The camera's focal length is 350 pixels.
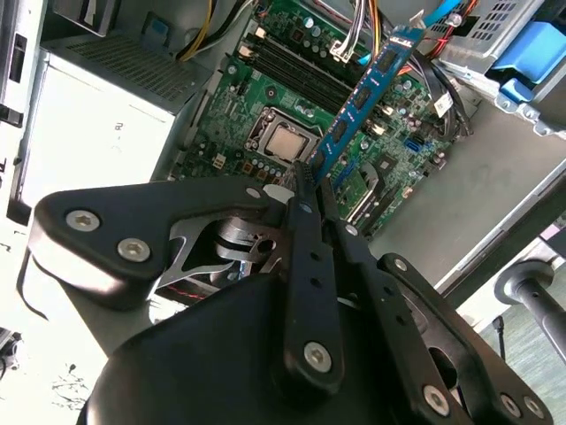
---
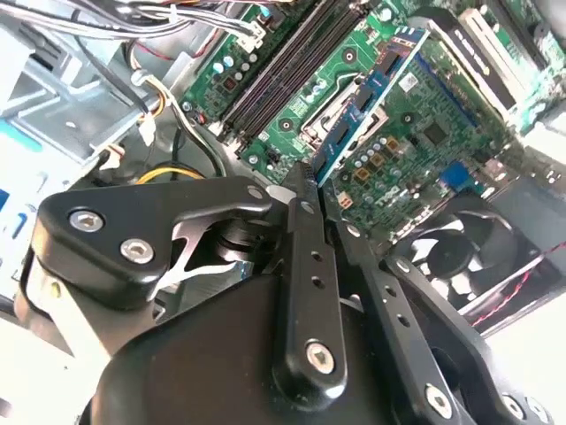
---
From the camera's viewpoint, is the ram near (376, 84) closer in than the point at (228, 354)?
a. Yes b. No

b

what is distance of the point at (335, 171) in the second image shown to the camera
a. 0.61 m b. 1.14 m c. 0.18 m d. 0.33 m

d

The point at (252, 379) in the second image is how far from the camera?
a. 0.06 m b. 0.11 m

a

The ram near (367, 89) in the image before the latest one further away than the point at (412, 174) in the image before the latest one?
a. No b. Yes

a

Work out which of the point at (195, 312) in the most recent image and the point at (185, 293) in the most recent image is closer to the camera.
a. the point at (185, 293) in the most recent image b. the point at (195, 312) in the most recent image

b

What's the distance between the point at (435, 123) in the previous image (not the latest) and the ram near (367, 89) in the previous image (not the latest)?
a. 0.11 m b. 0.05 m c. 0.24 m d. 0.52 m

c

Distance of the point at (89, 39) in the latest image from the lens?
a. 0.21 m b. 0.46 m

a

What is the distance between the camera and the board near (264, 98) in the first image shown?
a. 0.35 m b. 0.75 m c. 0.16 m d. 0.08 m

a

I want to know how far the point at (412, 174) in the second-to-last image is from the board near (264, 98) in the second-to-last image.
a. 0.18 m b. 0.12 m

a

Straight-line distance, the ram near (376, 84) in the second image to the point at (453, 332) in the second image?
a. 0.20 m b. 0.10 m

b

